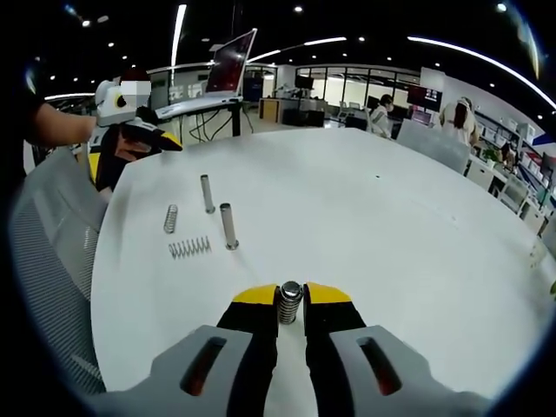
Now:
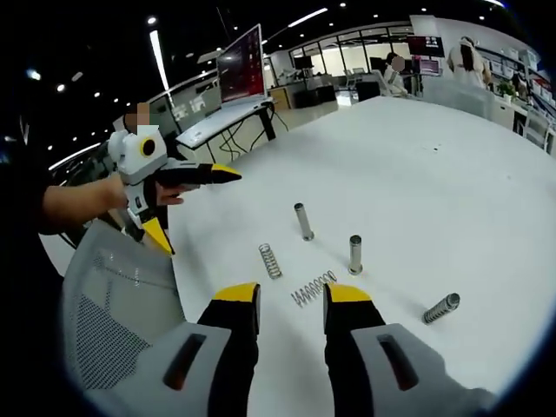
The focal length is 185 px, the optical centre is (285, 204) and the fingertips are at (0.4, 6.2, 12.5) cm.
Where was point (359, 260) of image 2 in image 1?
[232, 232]
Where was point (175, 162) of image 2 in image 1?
[139, 121]
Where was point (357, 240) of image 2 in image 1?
[226, 207]
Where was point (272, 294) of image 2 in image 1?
[159, 243]
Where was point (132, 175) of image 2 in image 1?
[103, 118]
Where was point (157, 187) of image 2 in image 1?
[120, 138]
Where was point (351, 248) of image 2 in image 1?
[221, 215]
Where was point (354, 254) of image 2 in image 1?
[225, 223]
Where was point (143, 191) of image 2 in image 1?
[104, 134]
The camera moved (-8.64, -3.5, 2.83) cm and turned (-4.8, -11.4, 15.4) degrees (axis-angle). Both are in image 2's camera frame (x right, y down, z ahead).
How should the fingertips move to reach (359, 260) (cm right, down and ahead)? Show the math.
In image 1: (232, 232)
Lens distortion: too large to triangulate
Estimated depth ≈ 17.3 cm
Right of the camera ≈ 7.5 cm
Down from the camera ≈ 5.7 cm
From the fingertips = (right, down, depth) - fingertips = (7.5, 5.7, 17.3) - (0.4, 6.2, 12.5) = (7.1, -0.5, 4.8) cm
Between the fingers? no
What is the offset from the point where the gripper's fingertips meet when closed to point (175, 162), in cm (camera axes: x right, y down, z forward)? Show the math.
In image 1: (139, 121)
Lens distortion: too large to triangulate
Estimated depth ≈ 23.0 cm
Right of the camera ≈ -16.2 cm
Down from the camera ≈ -6.3 cm
From the fingertips = (right, down, depth) - fingertips = (-16.2, -6.3, 23.0) - (0.4, 6.2, 12.5) = (-16.6, -12.5, 10.5) cm
Between the fingers? no
